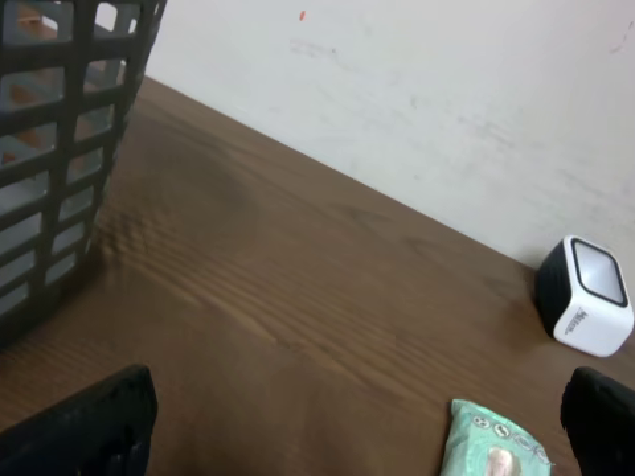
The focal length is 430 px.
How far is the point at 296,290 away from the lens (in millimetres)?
377

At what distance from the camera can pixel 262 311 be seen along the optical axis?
1.121 ft

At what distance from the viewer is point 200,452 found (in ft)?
0.792

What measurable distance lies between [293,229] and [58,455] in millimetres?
378

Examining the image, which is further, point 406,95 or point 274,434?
point 406,95

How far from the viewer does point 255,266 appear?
1.253 ft

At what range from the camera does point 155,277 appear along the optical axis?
331mm

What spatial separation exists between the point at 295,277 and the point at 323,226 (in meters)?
0.102

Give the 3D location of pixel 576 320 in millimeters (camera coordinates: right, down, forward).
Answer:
(286, 91, 448)

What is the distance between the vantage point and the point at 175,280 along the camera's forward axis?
334 millimetres

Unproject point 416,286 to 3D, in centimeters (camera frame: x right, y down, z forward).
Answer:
(10.6, 5.1, 45.2)

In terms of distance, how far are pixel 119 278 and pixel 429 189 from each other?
41.3cm

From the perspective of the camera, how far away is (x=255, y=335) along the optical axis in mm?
321

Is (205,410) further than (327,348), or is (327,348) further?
(327,348)

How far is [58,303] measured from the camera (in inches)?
11.18

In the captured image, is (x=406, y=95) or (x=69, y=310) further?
(x=406, y=95)

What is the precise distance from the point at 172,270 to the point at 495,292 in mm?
367

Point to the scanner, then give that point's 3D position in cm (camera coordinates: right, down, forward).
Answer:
[586, 296], at (29.4, 6.4, 44.2)
